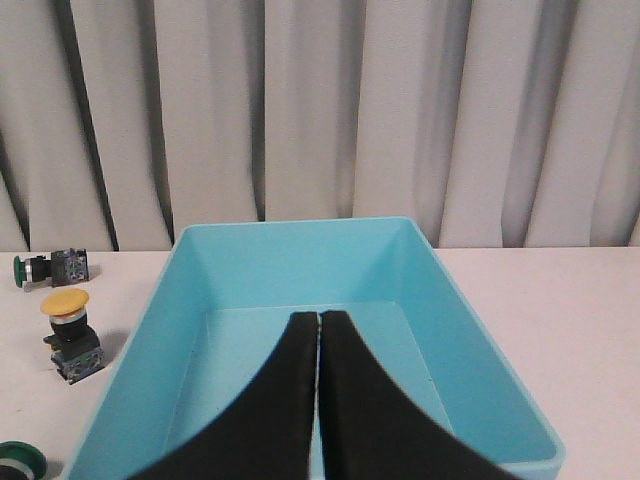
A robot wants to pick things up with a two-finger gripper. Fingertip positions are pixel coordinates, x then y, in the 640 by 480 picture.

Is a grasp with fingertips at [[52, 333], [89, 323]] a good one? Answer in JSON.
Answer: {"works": false, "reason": "too_narrow"}

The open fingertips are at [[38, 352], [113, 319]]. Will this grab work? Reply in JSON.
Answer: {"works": true}

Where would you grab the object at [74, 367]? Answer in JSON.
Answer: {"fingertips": [[33, 338], [107, 318]]}

